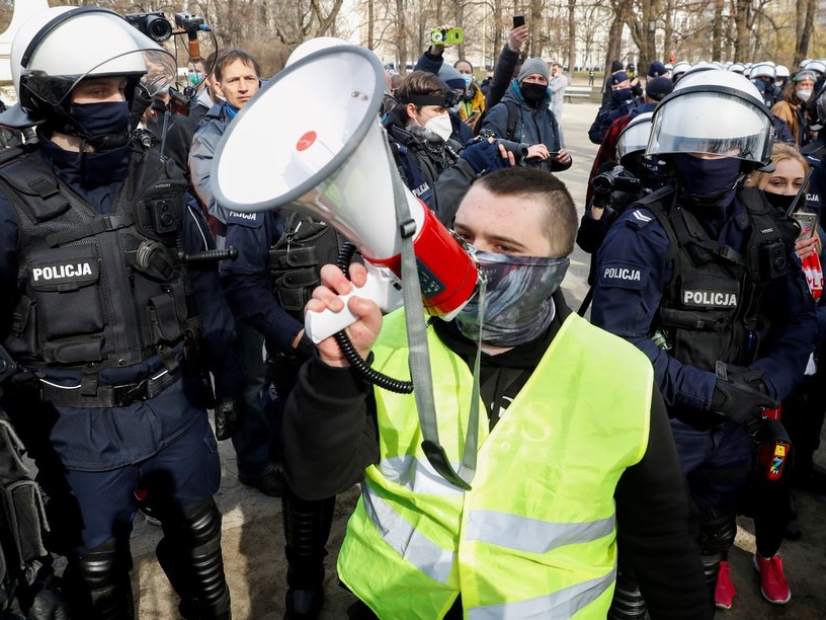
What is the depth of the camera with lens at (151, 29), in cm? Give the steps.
Endpoints: (128, 14), (166, 41)
Actual size ~ 23.4 cm
Size in the image = sqrt((166 - 128)**2 + (41 - 14)**2) = 47 px
Focal length ~ 680 px
Depth = focal length * actual size / size in the image = 680 * 23.4 / 47 = 338.6 cm
